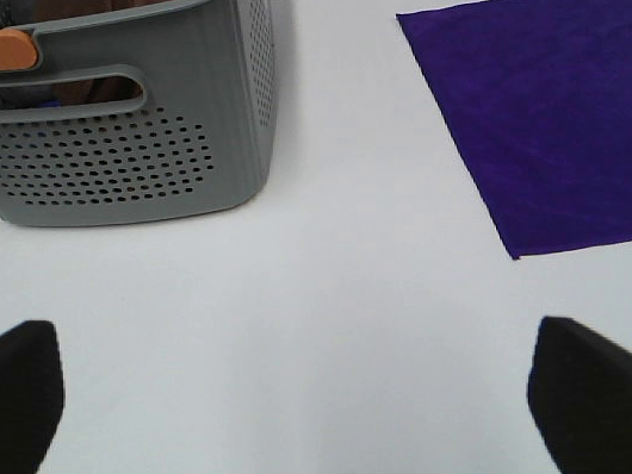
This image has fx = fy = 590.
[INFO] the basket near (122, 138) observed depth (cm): 39.1
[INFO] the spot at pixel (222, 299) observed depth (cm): 42.6
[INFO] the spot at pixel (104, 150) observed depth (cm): 39.9
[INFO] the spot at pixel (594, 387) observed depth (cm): 10.3
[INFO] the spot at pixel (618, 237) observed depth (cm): 43.5
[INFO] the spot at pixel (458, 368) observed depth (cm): 38.2
